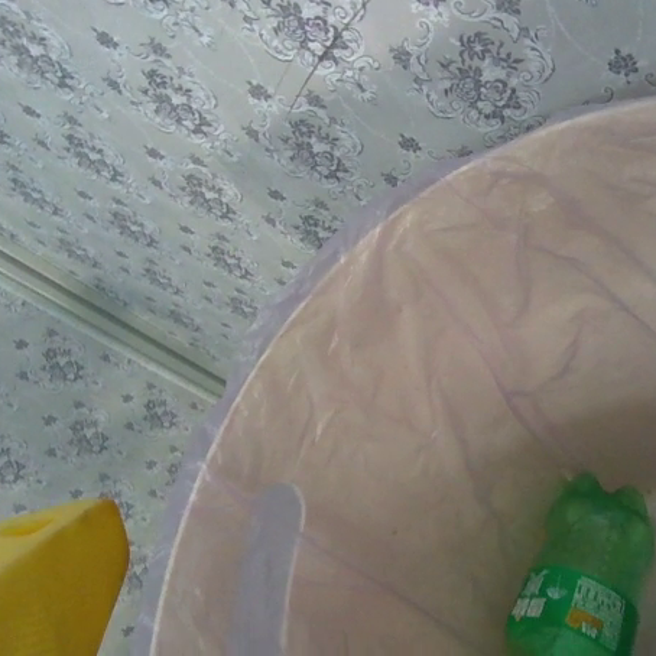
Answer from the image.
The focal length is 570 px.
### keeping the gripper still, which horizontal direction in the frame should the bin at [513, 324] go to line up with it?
left

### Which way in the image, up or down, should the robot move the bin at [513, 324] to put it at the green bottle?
down

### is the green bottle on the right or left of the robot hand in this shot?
right

